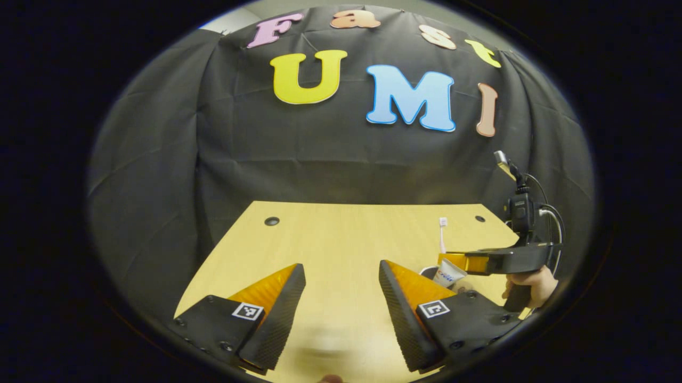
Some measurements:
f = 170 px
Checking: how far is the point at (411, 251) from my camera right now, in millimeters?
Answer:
452 mm
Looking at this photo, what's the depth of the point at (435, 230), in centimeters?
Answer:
54.9 cm
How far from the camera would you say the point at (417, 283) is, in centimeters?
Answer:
9.5 cm
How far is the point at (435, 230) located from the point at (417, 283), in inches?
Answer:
21.6 in
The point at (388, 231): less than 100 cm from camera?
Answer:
Yes
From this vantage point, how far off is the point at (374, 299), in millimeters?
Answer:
297 mm
